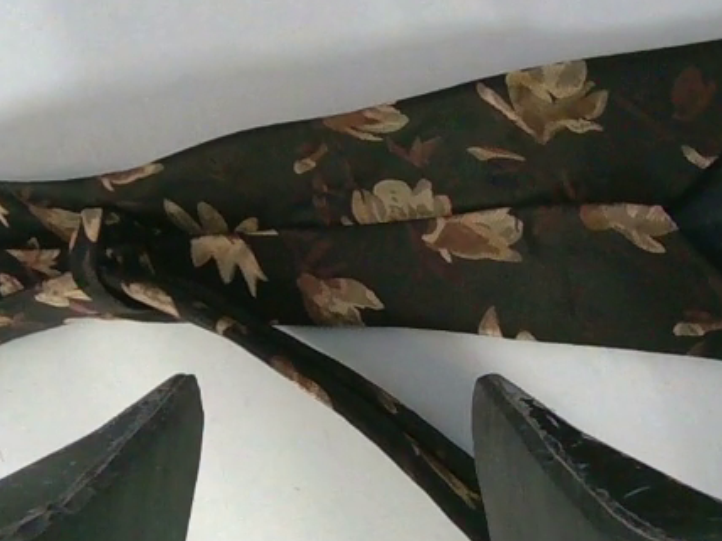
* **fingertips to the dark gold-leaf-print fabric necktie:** 4 inches.
